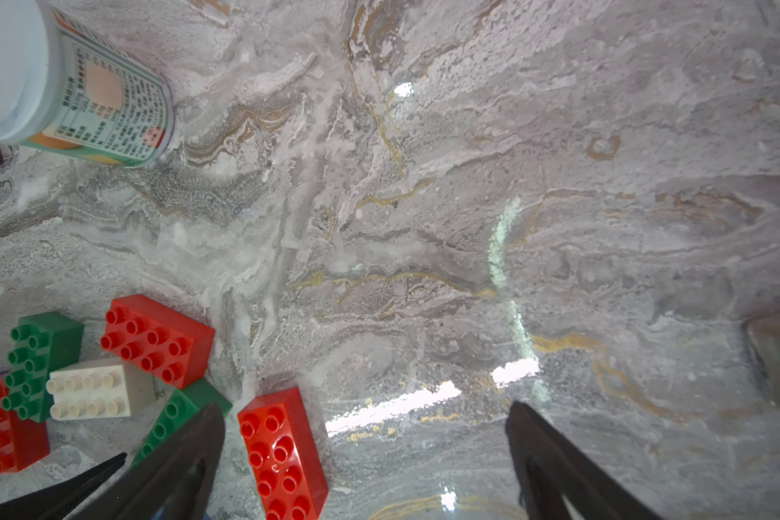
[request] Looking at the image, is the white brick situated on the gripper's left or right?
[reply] left
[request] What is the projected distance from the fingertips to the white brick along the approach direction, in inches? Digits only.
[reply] 2.8
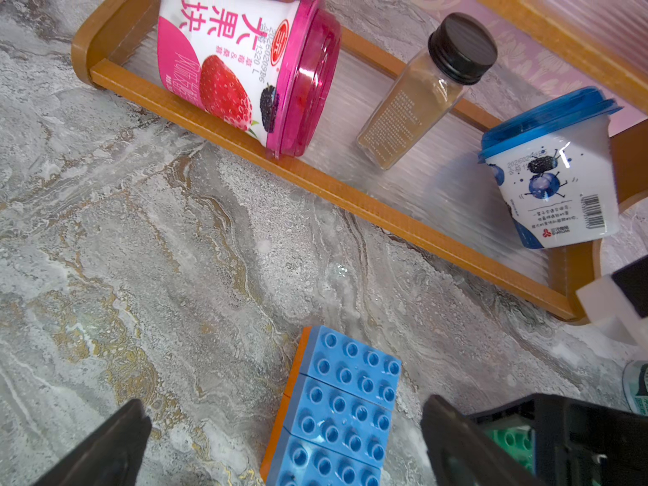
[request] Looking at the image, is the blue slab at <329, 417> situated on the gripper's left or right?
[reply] right
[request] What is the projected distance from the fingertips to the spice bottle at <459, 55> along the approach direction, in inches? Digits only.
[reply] 5.6
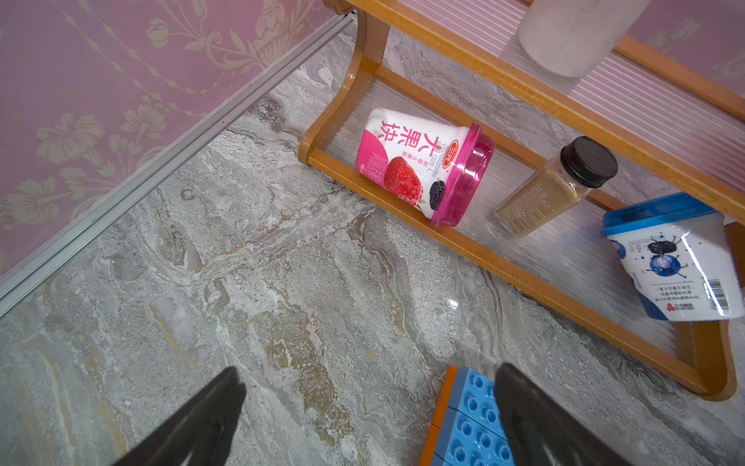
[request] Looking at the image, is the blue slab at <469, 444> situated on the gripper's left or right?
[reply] right
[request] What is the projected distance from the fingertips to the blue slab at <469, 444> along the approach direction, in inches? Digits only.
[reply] 1.7
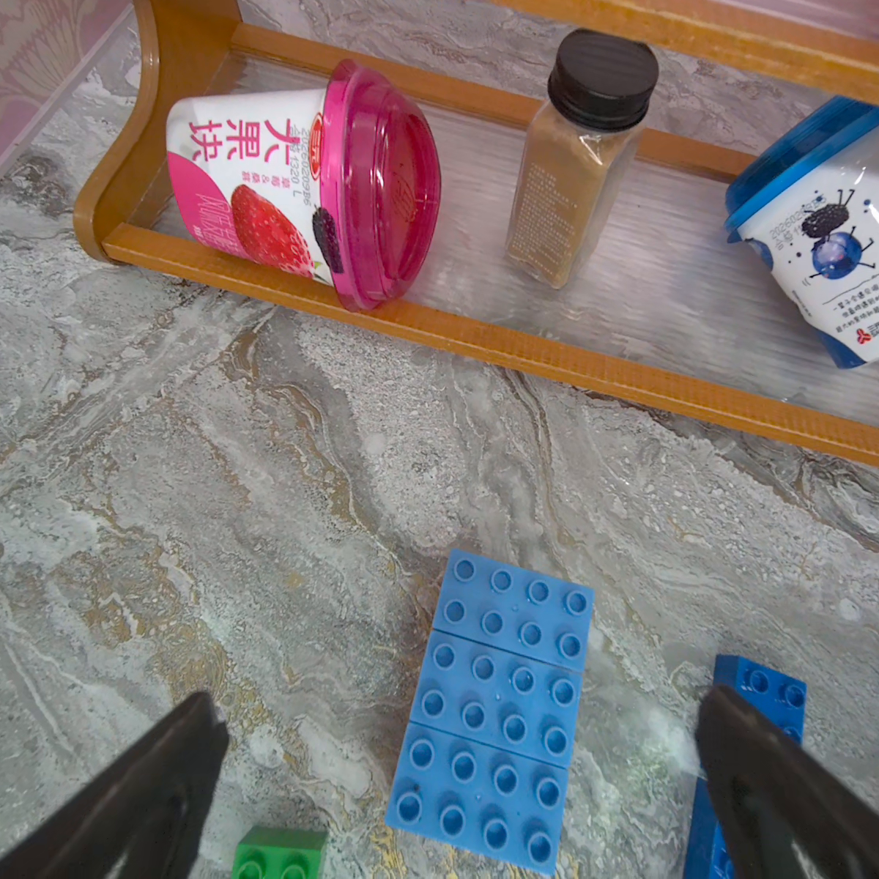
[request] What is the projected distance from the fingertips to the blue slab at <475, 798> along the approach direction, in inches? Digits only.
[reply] 1.6
